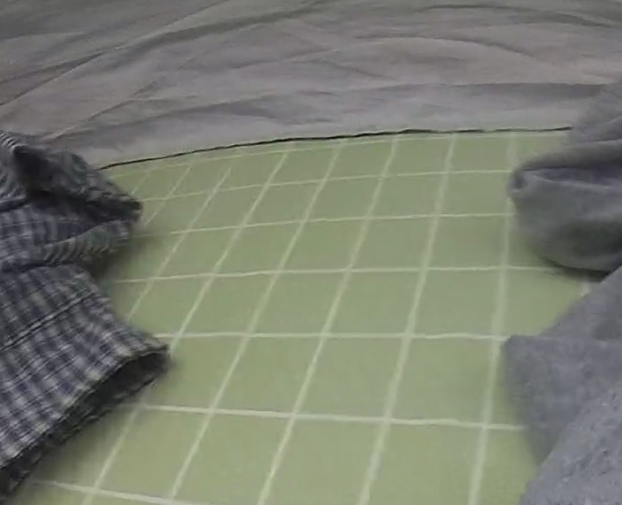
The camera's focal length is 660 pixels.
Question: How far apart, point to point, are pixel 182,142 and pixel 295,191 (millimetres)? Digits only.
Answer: 148

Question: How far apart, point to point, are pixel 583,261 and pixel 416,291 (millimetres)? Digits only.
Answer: 78

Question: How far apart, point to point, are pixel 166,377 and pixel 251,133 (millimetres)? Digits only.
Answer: 247

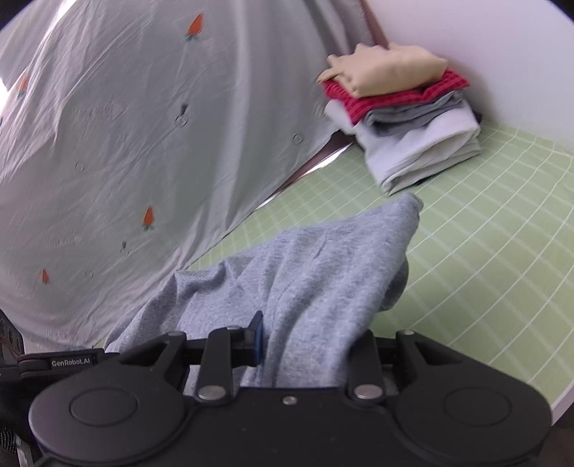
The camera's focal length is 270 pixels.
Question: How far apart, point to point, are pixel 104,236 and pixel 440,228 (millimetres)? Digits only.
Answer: 797

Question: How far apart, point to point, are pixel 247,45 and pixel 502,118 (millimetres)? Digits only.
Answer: 564

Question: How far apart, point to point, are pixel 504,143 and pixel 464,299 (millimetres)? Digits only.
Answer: 342

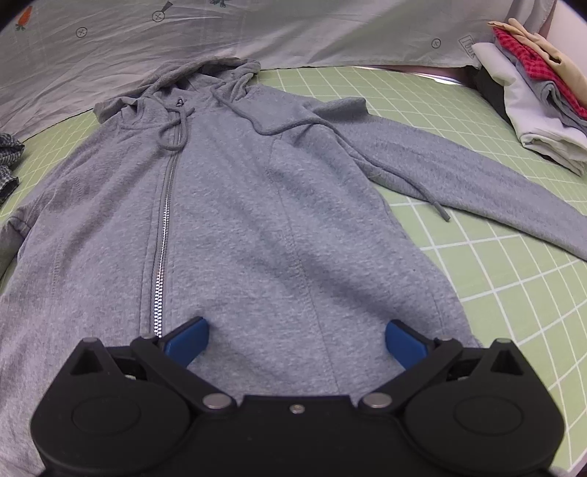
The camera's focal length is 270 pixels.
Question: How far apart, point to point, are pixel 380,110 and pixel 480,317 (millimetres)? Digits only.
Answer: 298

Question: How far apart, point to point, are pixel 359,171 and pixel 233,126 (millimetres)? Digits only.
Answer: 146

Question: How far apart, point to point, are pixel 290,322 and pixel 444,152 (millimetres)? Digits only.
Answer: 262

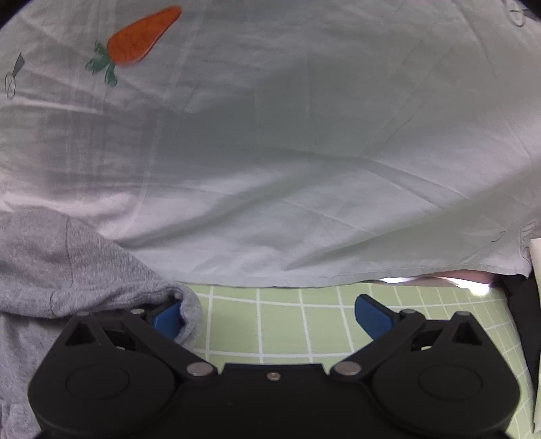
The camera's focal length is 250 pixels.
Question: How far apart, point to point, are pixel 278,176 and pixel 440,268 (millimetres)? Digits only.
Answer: 235

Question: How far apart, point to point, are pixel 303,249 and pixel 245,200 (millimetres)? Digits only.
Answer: 66

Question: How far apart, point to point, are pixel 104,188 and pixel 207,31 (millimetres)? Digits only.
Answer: 147

